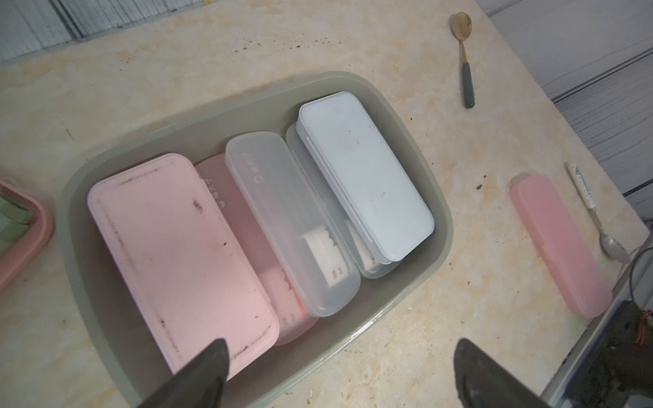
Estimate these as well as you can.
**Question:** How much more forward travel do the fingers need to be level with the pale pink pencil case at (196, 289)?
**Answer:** 0.091 metres

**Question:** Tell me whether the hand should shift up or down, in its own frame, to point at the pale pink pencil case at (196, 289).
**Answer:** down

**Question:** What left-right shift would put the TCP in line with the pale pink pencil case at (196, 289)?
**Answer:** 0.123 metres left

